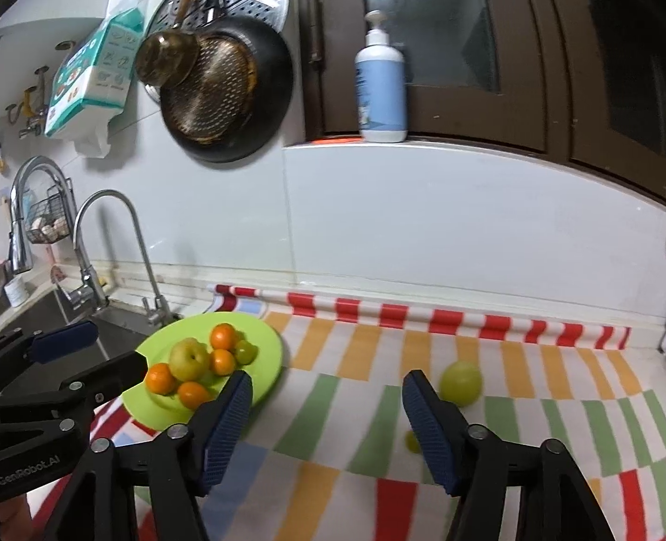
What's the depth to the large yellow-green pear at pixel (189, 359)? 27.1 centimetres.
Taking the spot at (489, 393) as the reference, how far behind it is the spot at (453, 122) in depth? 7.0 centimetres.
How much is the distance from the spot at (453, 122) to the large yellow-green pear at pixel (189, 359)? 45.1 centimetres.
